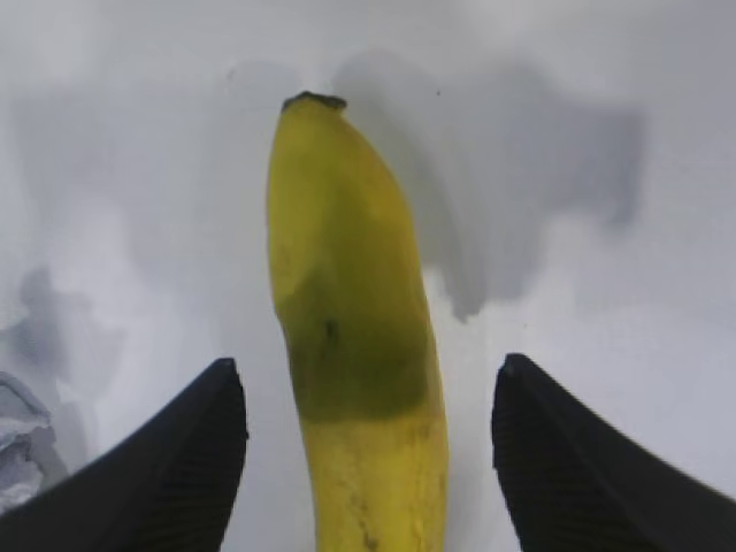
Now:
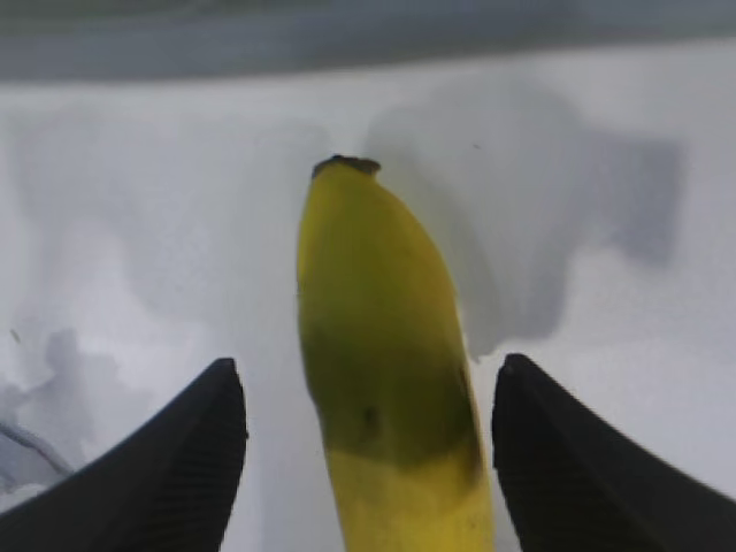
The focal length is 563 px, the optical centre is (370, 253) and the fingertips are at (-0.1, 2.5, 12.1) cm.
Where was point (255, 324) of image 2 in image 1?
[228, 271]
